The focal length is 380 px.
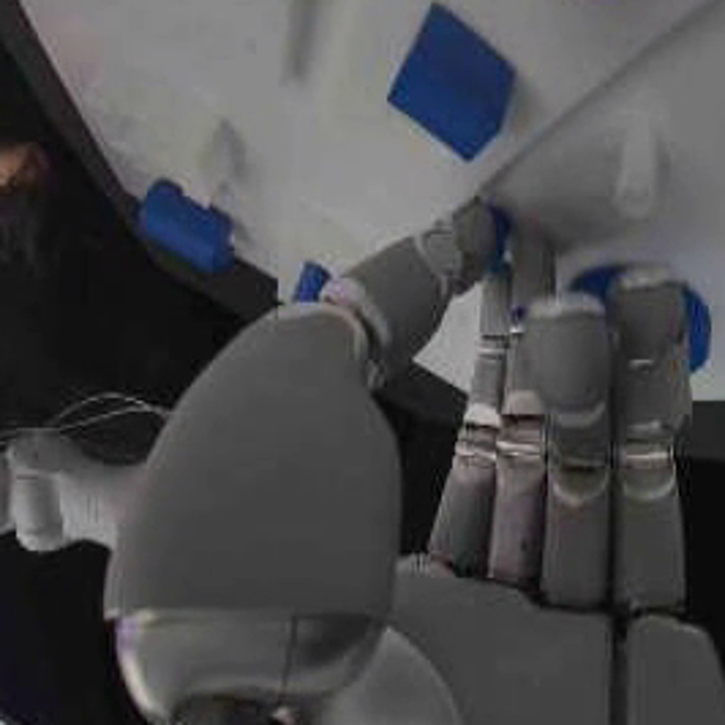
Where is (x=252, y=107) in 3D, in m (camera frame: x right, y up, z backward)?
(-0.045, 0.078, -0.127)

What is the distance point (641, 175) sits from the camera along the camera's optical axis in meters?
0.062

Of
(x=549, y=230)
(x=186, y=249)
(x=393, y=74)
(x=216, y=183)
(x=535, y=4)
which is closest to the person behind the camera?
(x=535, y=4)

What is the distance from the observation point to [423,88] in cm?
6.1

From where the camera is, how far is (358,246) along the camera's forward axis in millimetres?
184

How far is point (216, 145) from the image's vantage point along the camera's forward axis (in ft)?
0.489

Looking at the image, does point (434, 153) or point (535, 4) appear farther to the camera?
point (434, 153)

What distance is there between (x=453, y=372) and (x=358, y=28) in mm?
271

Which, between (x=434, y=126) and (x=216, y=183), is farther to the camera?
(x=216, y=183)

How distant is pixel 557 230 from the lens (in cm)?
10.8

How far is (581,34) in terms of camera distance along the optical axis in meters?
0.049

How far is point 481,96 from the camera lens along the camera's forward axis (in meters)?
0.061

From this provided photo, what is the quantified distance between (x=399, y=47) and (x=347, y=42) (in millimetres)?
16

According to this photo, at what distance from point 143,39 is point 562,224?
16.3 centimetres

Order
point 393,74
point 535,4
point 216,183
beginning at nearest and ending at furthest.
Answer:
point 535,4 → point 393,74 → point 216,183

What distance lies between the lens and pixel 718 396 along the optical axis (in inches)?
5.16

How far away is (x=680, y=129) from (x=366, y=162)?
0.328 feet

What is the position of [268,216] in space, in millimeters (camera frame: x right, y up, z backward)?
(-57, 69, -212)

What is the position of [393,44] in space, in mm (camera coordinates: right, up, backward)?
(6, 61, -76)

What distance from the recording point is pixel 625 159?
0.065m

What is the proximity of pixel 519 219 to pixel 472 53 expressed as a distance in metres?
0.064

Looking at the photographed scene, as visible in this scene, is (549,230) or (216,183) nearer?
(549,230)

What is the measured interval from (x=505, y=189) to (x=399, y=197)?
1.70 inches
